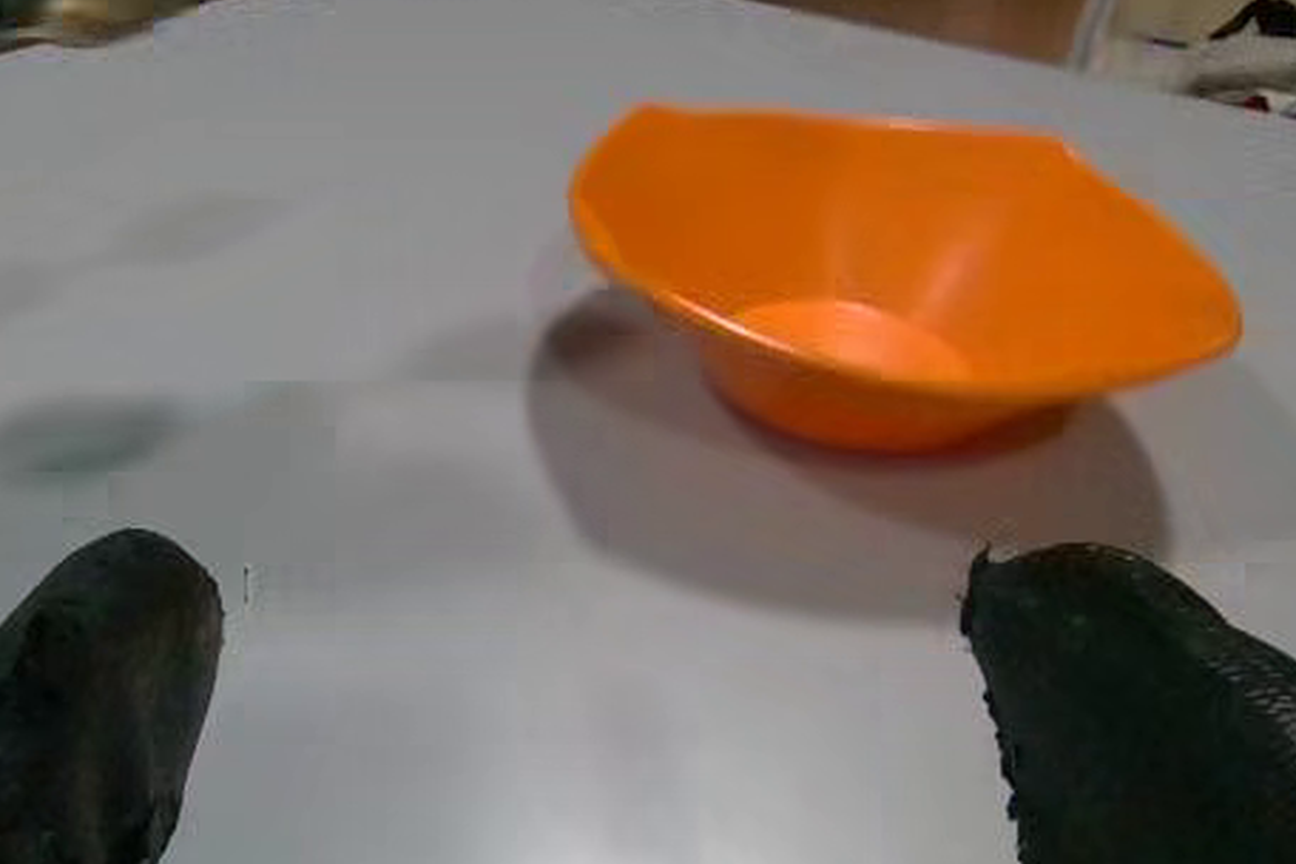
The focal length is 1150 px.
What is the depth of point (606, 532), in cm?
30.0
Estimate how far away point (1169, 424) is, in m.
0.34
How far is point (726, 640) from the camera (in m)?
0.27
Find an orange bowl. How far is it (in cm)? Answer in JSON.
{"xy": [905, 260], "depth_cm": 37.8}
